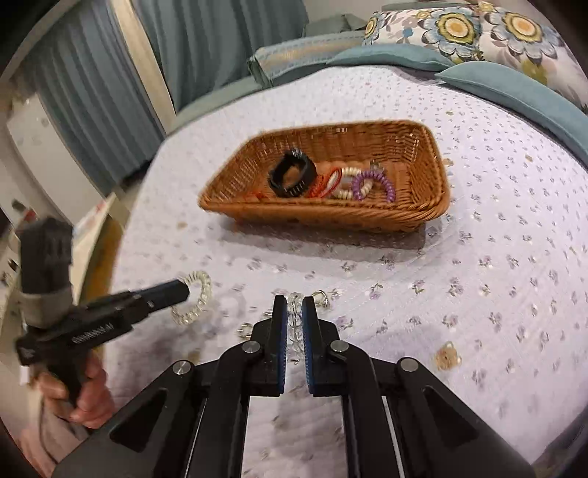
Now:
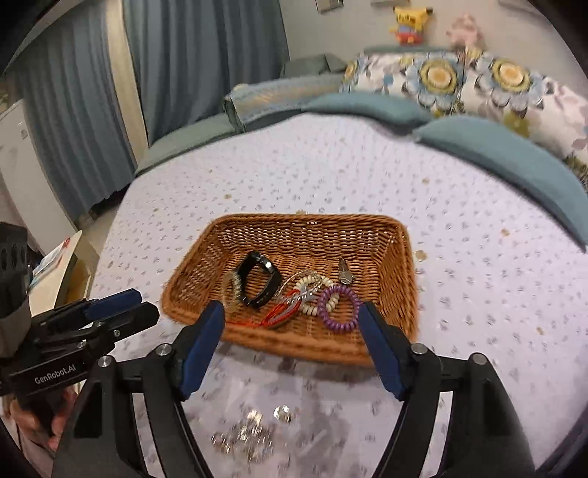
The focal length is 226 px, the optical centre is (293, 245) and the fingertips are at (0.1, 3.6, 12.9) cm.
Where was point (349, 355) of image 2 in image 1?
[386, 209]
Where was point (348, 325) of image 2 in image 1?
[384, 203]
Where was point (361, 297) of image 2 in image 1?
[393, 188]
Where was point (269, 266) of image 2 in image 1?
[304, 158]
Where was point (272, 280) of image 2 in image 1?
[307, 170]
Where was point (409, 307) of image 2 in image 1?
[440, 181]
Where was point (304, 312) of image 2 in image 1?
[339, 197]
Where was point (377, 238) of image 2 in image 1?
[405, 140]
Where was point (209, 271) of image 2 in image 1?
[246, 180]
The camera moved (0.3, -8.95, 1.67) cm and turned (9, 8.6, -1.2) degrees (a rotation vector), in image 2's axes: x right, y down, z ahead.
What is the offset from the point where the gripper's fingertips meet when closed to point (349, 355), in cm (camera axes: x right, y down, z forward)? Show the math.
In image 1: (386, 209)
Lens distortion: too large to triangulate
Depth ≈ 16.6 cm
Right of the camera ≈ 4.6 cm
Down from the camera ≈ 9.1 cm
Offset = (right, down, depth) - fingertips = (4.6, 9.1, 16.6) - (0.1, 3.6, 12.9) = (4.5, 5.5, 3.7) cm
If I closed now, would that point be between the fingertips? no
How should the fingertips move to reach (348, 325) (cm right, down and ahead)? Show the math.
In image 1: (384, 203)
Lens distortion: too large to triangulate
Depth ≈ 22.8 cm
Right of the camera ≈ 6.0 cm
Down from the camera ≈ 8.7 cm
Offset = (right, down, depth) - fingertips = (6.0, 8.7, 22.8) - (0.1, 3.6, 12.9) = (5.9, 5.1, 9.9) cm
If I closed now, would that point be between the fingertips? no
